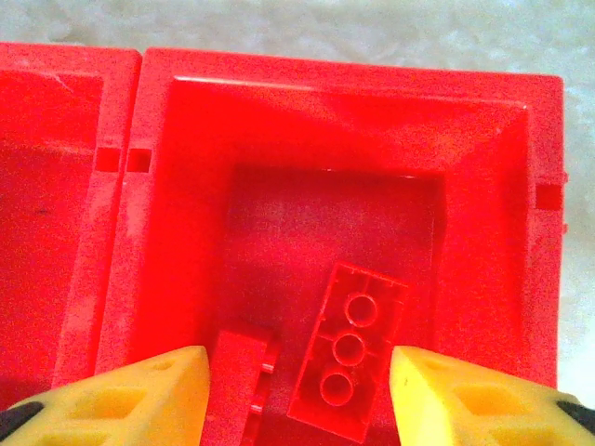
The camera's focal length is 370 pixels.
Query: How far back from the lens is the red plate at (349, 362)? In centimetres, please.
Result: approximately 14.4 cm
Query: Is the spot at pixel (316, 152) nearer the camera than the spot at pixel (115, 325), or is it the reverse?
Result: the spot at pixel (115, 325)
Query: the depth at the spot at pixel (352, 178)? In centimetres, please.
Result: approximately 17.4 cm
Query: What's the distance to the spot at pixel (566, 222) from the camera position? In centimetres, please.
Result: approximately 17.2 cm
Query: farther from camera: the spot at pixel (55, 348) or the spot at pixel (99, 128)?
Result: the spot at pixel (55, 348)
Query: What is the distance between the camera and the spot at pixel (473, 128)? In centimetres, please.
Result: approximately 11.3 cm
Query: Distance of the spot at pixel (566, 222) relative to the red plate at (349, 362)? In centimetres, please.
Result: approximately 12.5 cm
